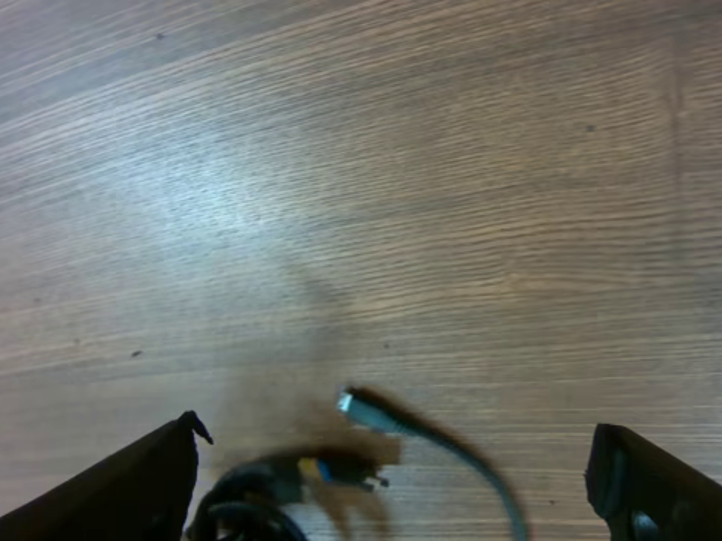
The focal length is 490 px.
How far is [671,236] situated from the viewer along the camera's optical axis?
201 mm

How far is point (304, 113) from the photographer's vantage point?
0.24 meters

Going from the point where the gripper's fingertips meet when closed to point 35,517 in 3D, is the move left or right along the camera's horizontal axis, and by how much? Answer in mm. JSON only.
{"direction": "left", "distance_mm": 47}

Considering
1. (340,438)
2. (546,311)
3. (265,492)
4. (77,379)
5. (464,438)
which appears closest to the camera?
(546,311)

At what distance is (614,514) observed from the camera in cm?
8.3

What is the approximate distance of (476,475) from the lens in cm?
25.4

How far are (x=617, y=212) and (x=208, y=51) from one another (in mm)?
215

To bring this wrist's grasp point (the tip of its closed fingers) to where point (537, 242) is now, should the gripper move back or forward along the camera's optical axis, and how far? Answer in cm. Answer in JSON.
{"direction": "forward", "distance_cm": 12.6}

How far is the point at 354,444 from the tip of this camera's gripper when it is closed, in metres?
0.19

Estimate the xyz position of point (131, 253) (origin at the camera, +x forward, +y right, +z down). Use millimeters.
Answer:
(297, -134, -10)

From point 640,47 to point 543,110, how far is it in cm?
4.5

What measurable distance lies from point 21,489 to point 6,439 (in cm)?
3.9

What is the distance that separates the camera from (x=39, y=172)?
307 mm

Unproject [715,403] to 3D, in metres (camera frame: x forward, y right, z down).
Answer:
(0.208, 0.161, 0.061)

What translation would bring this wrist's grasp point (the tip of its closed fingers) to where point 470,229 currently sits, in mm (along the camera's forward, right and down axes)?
(135, 45, -54)

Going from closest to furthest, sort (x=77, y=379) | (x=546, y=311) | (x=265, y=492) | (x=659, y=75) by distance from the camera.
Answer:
(x=659, y=75), (x=546, y=311), (x=265, y=492), (x=77, y=379)

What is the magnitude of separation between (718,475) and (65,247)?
378 mm

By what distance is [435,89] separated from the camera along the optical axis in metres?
0.22

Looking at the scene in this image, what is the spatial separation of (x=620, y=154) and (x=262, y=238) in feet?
0.59

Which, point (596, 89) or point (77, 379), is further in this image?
point (77, 379)

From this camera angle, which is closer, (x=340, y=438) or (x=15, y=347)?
(x=340, y=438)

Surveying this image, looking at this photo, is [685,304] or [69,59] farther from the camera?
[69,59]

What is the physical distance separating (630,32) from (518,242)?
0.324 feet

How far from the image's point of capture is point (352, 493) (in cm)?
28.1

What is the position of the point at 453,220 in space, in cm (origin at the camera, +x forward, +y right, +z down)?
(23.1, 4.5, -2.4)

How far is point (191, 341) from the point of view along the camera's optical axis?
0.969 ft

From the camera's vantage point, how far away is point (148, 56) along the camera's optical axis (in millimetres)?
267
